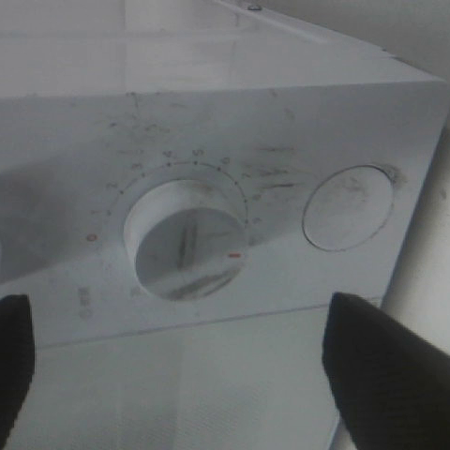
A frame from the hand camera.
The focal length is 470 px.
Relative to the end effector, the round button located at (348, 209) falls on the right.
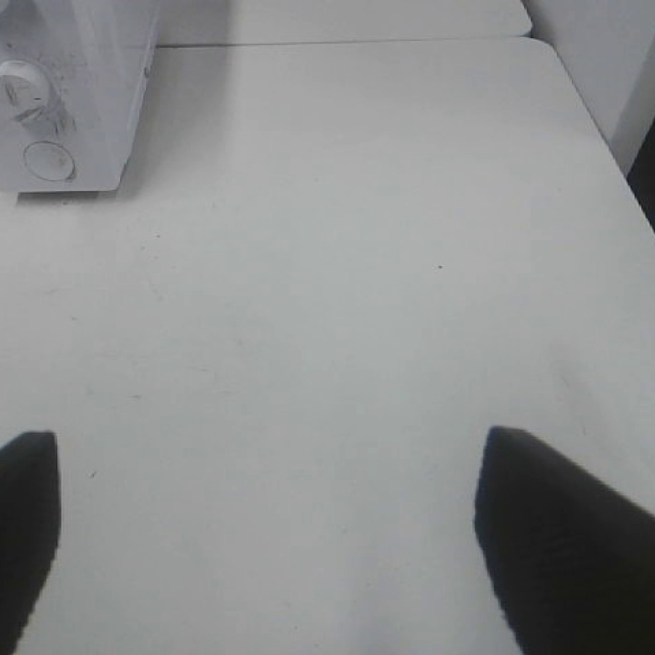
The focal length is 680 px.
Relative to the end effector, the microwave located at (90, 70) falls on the left.
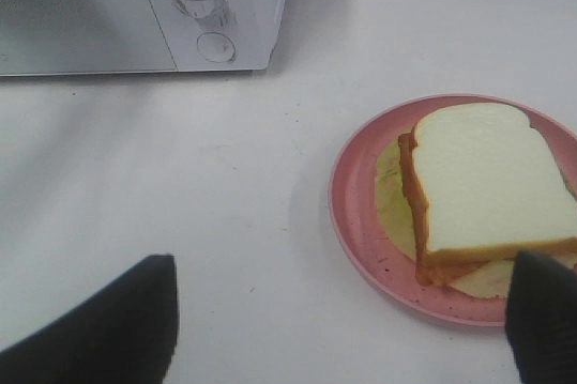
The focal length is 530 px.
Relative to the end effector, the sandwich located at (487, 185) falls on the right.
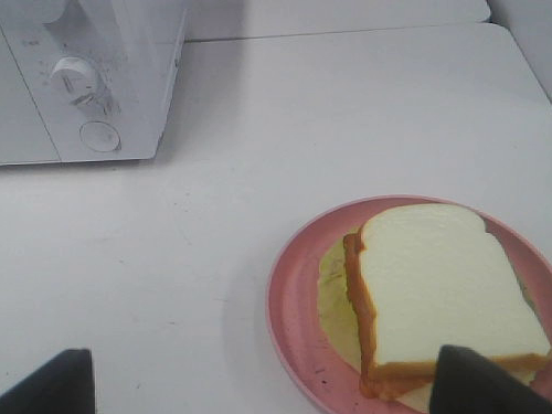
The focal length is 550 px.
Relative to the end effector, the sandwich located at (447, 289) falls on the right.
